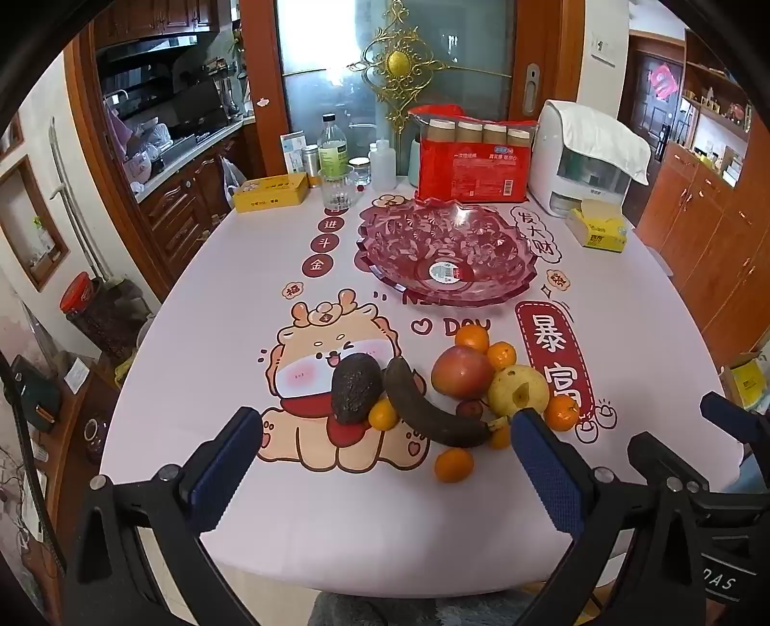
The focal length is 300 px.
Edge to edge, how wide is the red apple at (x=463, y=372)?
Close to 0.065 m.
What distance separates the avocado at (x=356, y=379) from the red apple at (x=463, y=372)?
Roughly 0.113 m.
distance from camera to the yellow pear at (x=517, y=387)?
It's roughly 0.291 m from the lens.
Can you tell how far the red apple at (x=463, y=372) is from the camera?
About 0.302 m.
